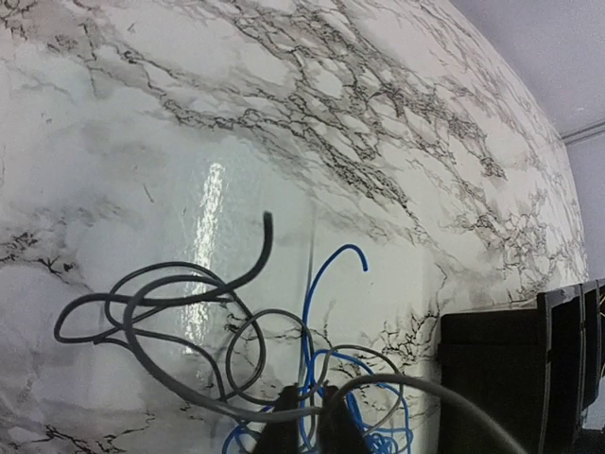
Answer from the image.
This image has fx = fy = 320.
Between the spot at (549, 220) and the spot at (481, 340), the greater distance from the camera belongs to the spot at (549, 220).
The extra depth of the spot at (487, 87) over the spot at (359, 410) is 21 cm.
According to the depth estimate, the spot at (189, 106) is 14 cm from the camera.
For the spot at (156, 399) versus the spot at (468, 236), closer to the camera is the spot at (156, 399).
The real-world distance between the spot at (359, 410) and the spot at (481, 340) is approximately 9 cm.
